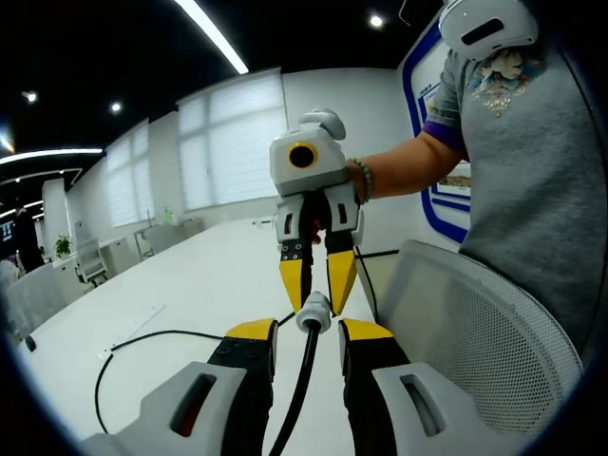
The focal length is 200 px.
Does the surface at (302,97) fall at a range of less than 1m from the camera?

no

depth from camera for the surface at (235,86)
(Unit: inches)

83.2in

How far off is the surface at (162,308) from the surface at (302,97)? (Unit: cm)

252.1cm

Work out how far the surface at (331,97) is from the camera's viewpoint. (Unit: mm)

2066mm

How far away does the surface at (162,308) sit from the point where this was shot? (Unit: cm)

45.4cm

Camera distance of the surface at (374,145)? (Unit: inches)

85.2in

